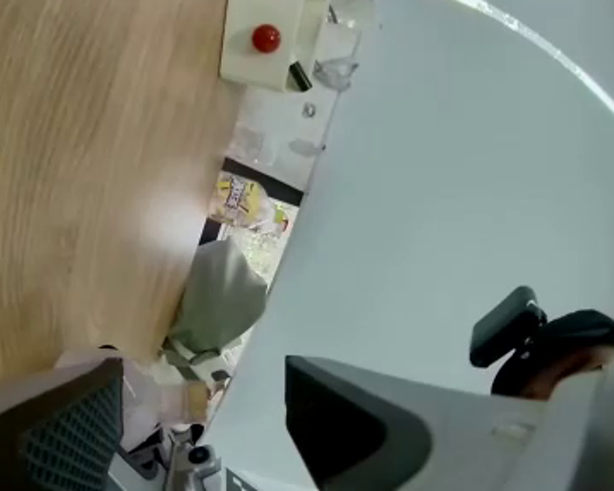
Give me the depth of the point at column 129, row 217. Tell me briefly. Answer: Looks like 0.184 metres.
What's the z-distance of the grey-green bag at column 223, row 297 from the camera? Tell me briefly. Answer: Around 0.518 metres.
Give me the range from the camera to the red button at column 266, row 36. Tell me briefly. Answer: The red button at column 266, row 36 sits about 0.229 metres away.
